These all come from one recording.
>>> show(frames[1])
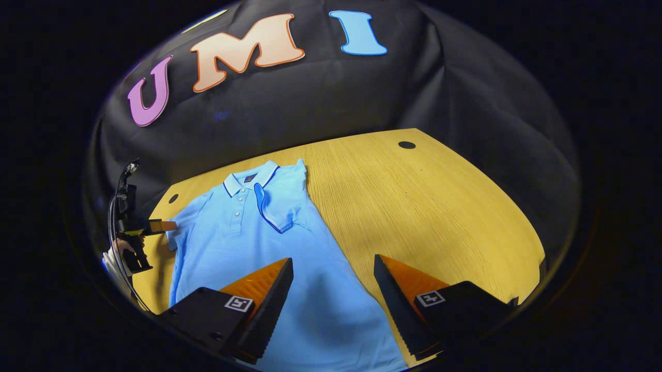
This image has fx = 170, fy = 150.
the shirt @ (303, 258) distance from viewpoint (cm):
22.7
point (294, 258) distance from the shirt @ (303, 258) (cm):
1.5
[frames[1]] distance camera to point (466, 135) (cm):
66.0
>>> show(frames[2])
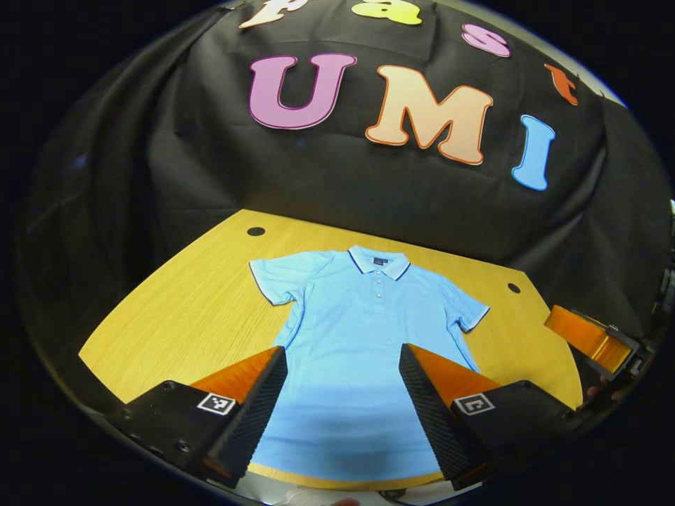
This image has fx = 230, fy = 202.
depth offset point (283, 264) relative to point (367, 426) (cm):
29.4
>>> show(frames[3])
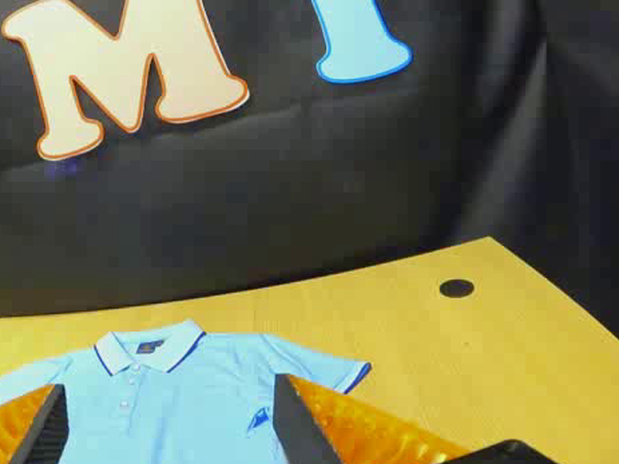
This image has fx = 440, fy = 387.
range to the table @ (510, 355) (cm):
47.2
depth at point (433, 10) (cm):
66.9
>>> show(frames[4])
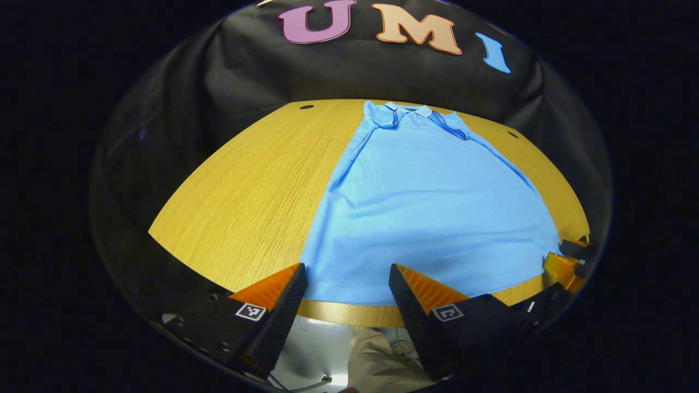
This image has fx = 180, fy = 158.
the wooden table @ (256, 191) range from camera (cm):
23.9
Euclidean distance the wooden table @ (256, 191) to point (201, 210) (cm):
11.7
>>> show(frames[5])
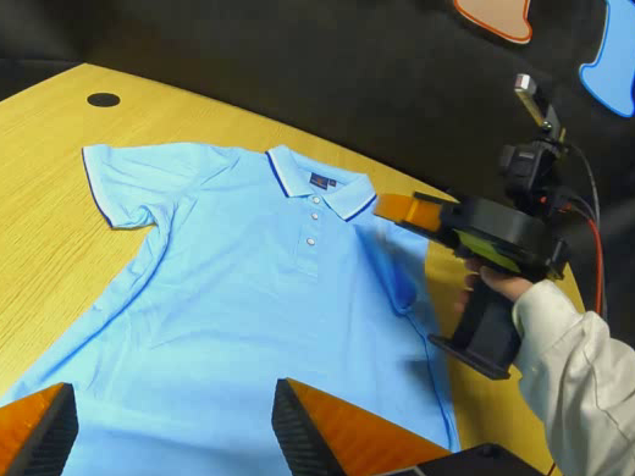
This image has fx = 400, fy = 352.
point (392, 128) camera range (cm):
62.2
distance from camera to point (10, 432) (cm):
7.5
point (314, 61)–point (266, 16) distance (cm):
10.8
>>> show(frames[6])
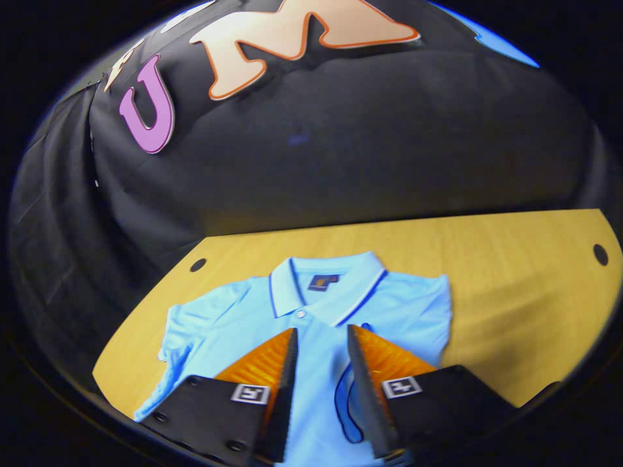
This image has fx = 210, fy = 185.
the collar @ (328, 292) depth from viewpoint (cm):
25.4
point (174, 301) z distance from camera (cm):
34.3
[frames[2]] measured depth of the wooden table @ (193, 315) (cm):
34.2
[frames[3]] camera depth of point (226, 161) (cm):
66.4
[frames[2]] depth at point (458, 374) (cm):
9.1
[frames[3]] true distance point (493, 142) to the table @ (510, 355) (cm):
49.5
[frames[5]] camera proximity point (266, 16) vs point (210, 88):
point (266, 16)
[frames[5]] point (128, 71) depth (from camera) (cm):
58.4
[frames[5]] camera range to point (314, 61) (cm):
55.6
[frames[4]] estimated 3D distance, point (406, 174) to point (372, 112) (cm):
30.9
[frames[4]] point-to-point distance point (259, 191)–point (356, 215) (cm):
15.3
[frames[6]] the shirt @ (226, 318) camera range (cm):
27.2
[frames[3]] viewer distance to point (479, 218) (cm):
82.6
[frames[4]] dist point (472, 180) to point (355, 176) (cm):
19.1
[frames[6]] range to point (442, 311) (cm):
15.1
